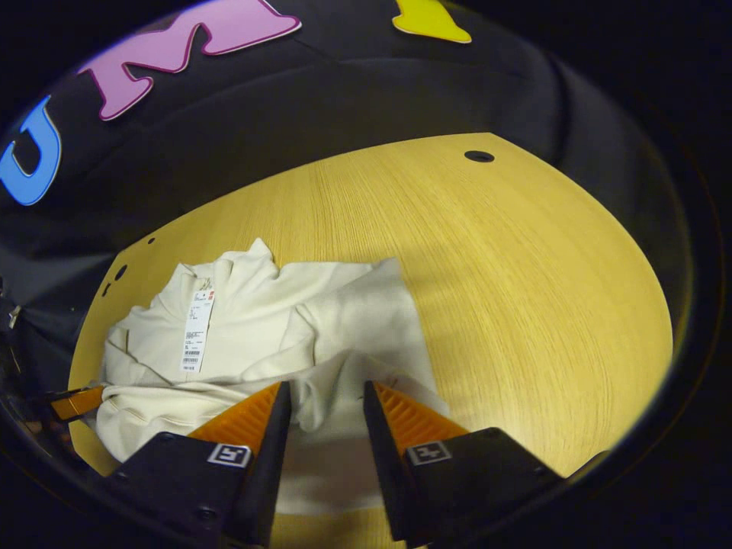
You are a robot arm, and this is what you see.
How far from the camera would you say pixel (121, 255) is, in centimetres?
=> Maybe 41.0 cm.
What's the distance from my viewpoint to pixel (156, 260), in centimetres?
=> That's 33.6 cm.
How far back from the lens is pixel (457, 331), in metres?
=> It's roughly 0.178 m from the lens.
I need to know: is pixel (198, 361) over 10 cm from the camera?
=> Yes.
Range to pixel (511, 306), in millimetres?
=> The depth is 181 mm.
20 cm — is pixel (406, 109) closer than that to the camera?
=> No.
